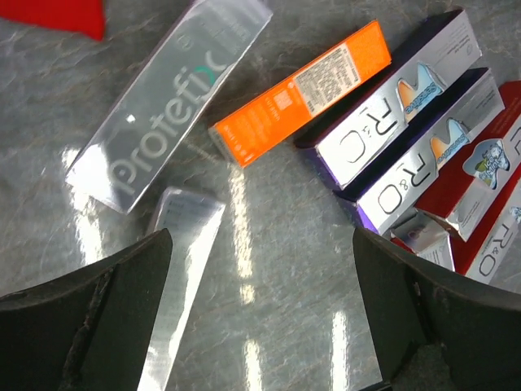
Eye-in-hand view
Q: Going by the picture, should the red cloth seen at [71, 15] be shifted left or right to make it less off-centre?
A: Right
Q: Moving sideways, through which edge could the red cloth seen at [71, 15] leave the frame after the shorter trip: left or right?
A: Left
